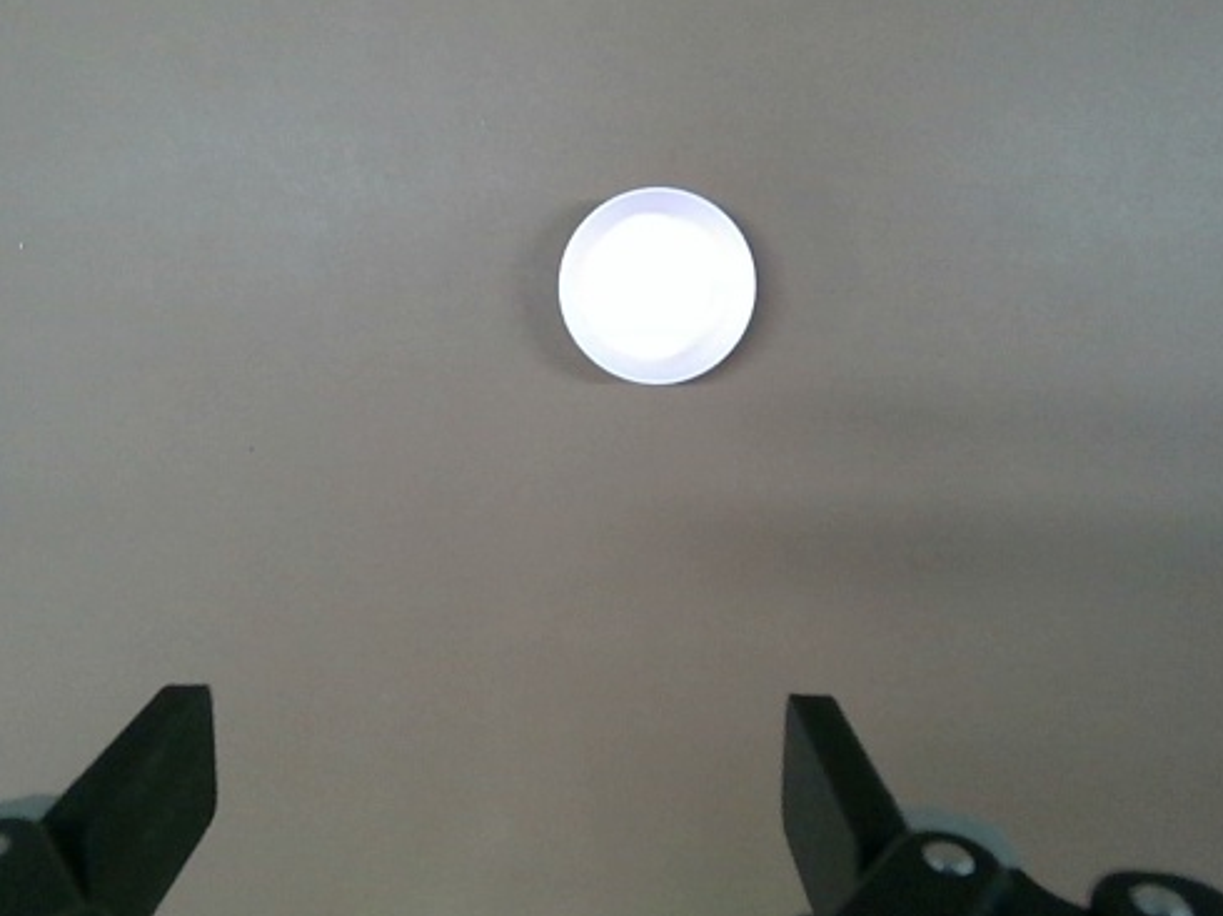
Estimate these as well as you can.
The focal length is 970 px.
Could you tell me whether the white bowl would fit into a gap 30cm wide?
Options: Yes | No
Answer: Yes
